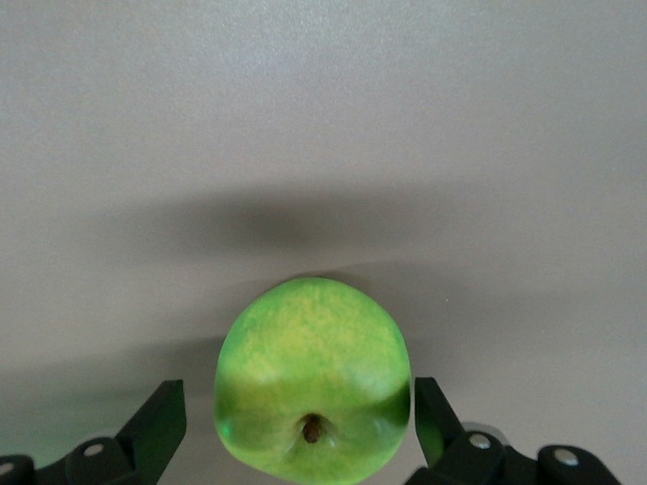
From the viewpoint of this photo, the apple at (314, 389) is 5 in away.
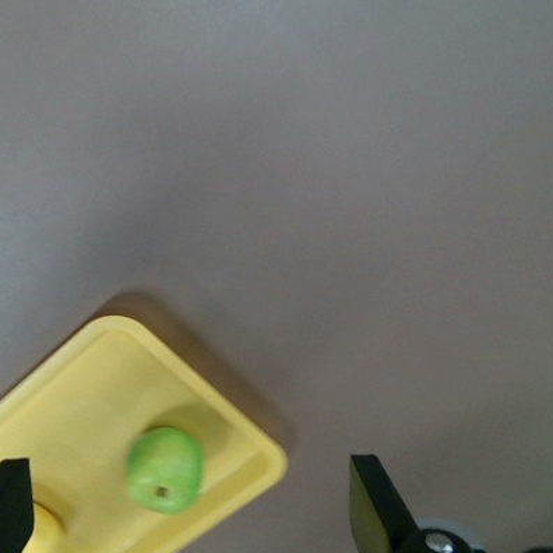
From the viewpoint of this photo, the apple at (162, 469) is 21 in away.
